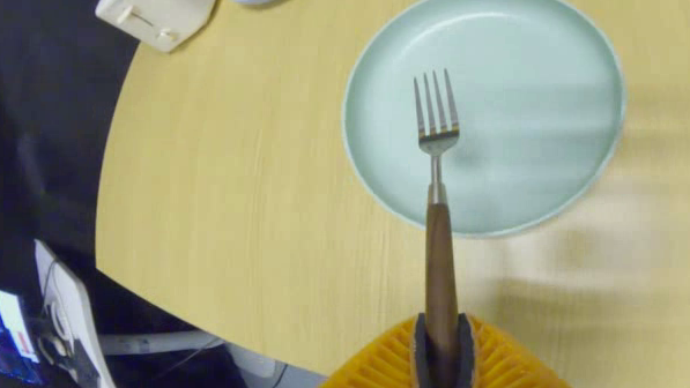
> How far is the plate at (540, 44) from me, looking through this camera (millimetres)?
Roughly 227 millimetres.
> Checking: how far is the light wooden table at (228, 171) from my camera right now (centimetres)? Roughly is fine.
Maybe 38 centimetres.
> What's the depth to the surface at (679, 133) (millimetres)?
Estimated at 172 millimetres.
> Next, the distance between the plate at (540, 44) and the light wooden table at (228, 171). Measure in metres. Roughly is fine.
Estimated: 0.33 metres.
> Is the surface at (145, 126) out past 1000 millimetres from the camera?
No.
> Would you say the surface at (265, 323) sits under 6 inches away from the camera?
No.
